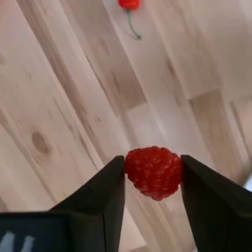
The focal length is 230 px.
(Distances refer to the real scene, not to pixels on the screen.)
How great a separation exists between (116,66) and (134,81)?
0.03m

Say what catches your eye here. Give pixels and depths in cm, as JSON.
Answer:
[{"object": "raspberry", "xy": [153, 171], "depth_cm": 9.5}]

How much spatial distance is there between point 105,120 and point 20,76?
11.5 cm

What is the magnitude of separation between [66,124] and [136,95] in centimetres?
9.5

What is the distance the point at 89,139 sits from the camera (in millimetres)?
287

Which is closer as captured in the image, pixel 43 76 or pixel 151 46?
pixel 151 46

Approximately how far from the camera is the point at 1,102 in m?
0.29

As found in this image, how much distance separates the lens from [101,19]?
0.25m

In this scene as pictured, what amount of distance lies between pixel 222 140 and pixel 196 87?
2.85 inches

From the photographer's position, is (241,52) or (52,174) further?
(52,174)

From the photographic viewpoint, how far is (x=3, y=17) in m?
0.26

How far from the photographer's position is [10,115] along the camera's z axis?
0.962 feet

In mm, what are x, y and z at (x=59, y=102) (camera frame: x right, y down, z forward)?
(-81, -29, 281)

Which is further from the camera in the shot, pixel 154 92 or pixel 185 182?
pixel 154 92

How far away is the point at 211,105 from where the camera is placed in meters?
0.26

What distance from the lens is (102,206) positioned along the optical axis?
0.06m

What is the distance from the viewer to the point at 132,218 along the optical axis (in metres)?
0.31

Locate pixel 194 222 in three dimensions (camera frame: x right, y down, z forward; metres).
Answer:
(0.026, 0.036, 0.084)
